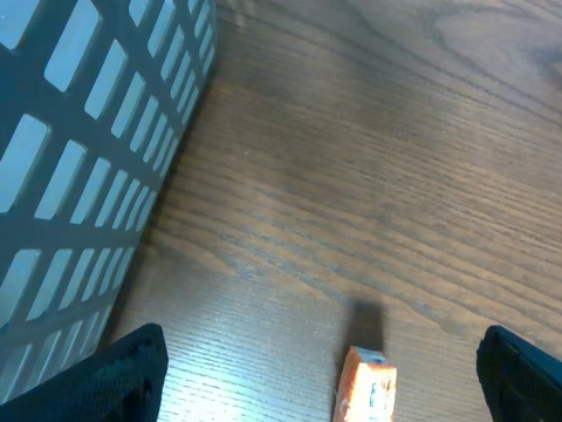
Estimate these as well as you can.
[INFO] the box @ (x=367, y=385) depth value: 23 centimetres
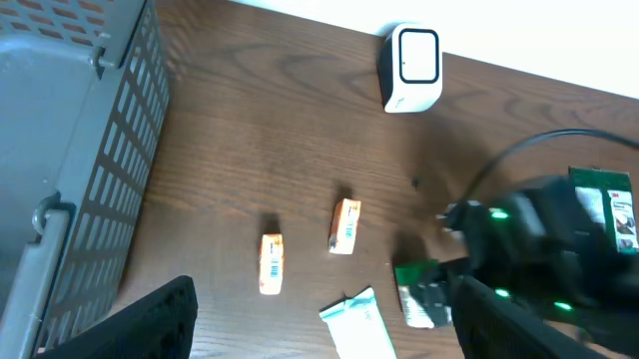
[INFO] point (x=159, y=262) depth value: 43 centimetres
